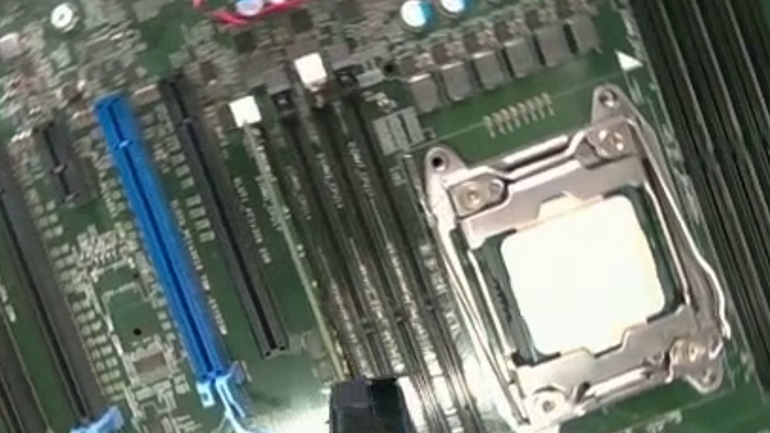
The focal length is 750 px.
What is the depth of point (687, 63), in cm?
23.0
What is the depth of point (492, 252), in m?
0.230
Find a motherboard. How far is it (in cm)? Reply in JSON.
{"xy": [523, 174], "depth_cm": 22.8}
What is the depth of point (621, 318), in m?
0.228
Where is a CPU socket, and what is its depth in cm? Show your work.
Location: (583, 278)
Opposite edges: (531, 145), (628, 395)
Size in the image = √((628 - 531)² + (395 - 145)²) = 268 px
Actual size ≈ 8.4 cm
Distance = focal length × actual size / size in the image = 750 × 8.4 / 268 = 23.5 cm
